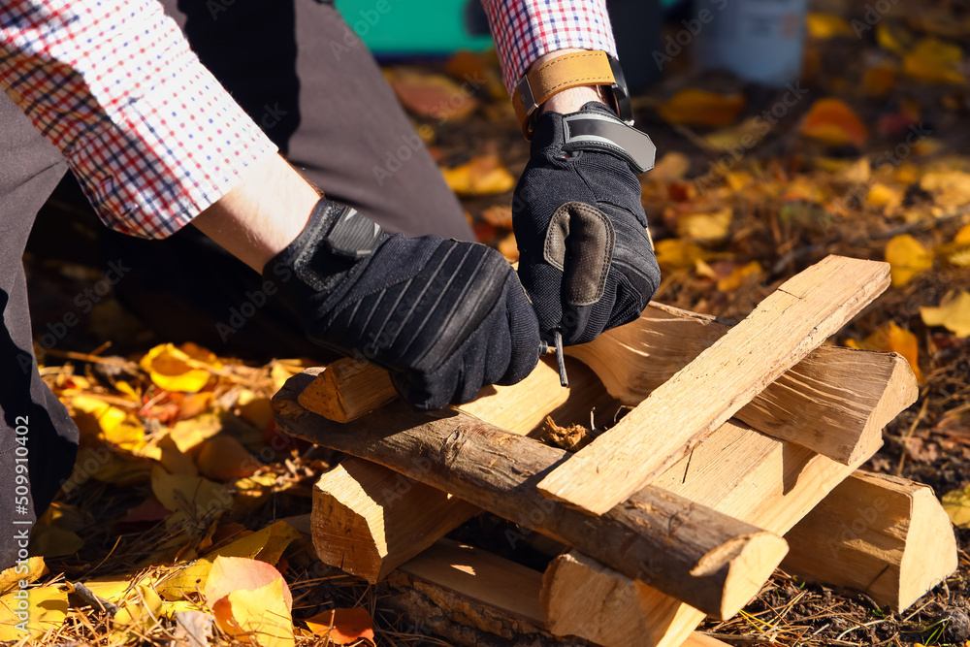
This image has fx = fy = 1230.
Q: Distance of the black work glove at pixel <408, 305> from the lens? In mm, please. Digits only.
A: 576
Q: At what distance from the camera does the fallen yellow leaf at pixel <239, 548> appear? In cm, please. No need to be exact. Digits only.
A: 68
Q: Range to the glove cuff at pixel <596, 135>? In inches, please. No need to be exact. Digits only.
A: 27
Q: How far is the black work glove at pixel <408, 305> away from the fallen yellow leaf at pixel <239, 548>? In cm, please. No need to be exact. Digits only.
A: 20
